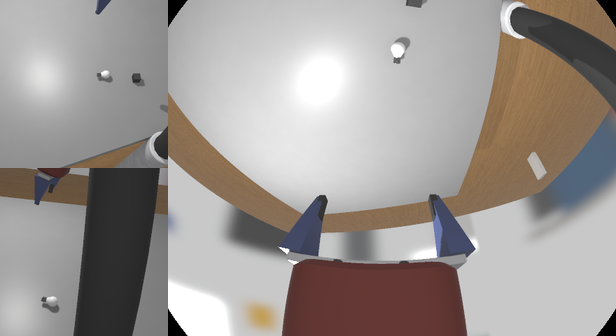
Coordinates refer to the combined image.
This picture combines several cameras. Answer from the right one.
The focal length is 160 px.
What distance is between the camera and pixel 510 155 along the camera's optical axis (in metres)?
2.024

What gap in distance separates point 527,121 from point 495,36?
1897mm

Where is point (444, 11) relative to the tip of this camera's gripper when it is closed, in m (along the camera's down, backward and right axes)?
(-0.311, -0.061, 0.110)

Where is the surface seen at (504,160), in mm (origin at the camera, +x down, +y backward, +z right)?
(-122, -2102, 1709)

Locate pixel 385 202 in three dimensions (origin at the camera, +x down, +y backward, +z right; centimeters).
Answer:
(17.6, -84.1, -3.4)

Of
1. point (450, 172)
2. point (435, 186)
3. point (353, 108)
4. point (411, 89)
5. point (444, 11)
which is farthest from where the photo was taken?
point (435, 186)

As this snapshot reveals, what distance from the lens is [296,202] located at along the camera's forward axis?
0.786 metres

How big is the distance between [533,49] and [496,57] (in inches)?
51.36

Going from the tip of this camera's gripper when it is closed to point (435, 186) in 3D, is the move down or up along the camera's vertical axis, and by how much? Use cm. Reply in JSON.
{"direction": "down", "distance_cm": 6.2}

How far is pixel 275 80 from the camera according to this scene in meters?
0.269

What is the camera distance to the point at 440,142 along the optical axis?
1.640 ft

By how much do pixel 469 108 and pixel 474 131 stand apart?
101 mm

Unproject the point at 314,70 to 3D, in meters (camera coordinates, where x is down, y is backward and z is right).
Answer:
(-0.203, -0.275, -0.161)

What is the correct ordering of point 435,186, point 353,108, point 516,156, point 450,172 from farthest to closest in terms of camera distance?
point 516,156 → point 435,186 → point 450,172 → point 353,108

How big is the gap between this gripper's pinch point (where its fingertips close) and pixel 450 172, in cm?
58.1

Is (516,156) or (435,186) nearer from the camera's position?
(435,186)

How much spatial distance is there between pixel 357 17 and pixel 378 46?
0.072 meters

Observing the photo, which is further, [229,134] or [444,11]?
[229,134]

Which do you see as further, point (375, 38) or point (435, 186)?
point (435, 186)

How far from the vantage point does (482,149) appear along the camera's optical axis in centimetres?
186.5

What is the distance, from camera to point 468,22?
0.675 feet

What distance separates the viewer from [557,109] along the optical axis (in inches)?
49.73

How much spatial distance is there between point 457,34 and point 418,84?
0.145 metres

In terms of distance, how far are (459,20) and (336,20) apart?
0.752ft

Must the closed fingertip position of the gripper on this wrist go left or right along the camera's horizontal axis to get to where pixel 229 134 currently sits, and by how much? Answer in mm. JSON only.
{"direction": "left", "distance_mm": 530}

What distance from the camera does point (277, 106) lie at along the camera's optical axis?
325 millimetres

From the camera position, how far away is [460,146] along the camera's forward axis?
521mm
